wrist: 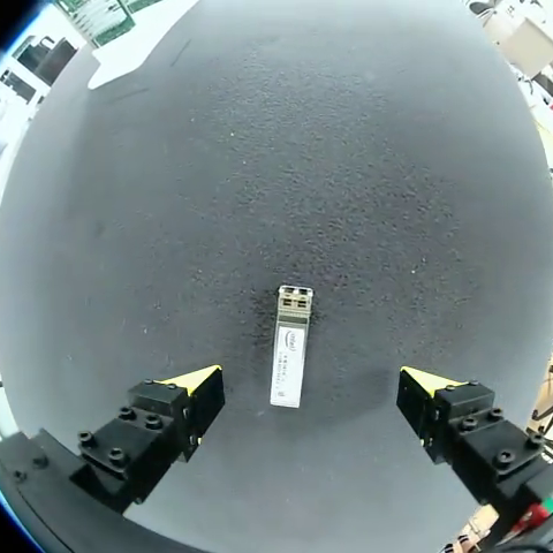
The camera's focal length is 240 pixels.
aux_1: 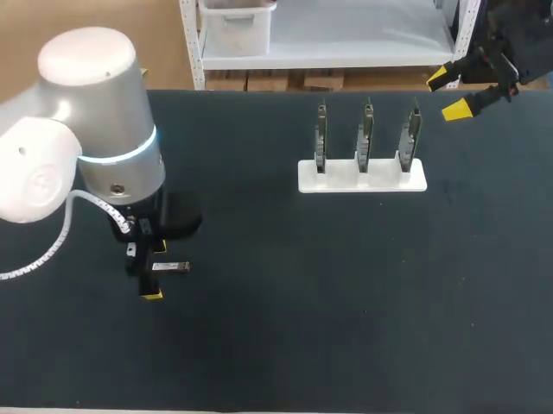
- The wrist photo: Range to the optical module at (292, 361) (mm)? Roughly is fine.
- 99 millimetres
